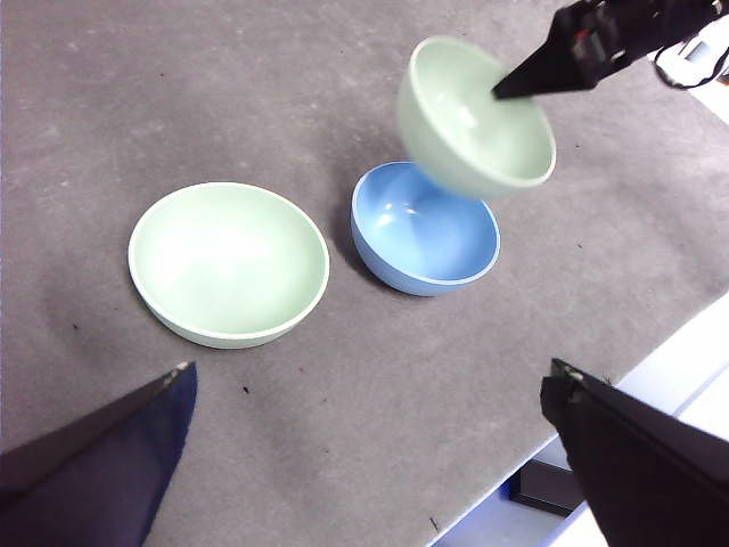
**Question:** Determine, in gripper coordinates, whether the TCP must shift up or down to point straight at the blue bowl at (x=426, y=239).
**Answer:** down

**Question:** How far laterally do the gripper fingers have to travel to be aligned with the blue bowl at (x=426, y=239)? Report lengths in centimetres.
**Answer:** 5.2 right

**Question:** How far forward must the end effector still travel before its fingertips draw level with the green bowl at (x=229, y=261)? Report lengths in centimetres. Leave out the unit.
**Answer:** 28.1

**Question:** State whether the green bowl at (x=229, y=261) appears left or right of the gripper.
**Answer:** left

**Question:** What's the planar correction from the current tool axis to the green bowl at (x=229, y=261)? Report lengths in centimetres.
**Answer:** 11.6 left, 6.5 down

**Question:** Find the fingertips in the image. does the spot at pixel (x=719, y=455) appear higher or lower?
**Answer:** lower

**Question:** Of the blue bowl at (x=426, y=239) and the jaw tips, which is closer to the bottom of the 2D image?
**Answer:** the jaw tips

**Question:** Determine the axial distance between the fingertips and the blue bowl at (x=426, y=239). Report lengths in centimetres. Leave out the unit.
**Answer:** 36.4

